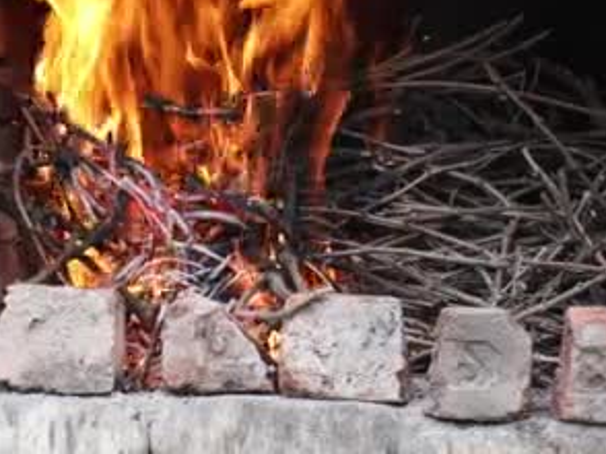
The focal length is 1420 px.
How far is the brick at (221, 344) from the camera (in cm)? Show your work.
Edge pixels: (159, 367), (269, 367)
Actual size ~ 18.0 cm
Apparent size = 269 - 159 = 110 px
Distance = focal length * actual size / apparent size = 1420 * 18.0 / 110 = 232.4 cm
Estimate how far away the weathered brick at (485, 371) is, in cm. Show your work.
Edge pixels: (477, 307), (477, 422)
Actual size ~ 18.2 cm
Apparent size = 422 - 307 = 115 px
Distance = focal length * actual size / apparent size = 1420 * 18.2 / 115 = 224.7 cm
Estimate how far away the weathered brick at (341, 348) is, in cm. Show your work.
Edge pixels: (278, 348), (404, 348)
Actual size ~ 20.5 cm
Apparent size = 404 - 278 = 126 px
Distance = focal length * actual size / apparent size = 1420 * 20.5 / 126 = 231.0 cm
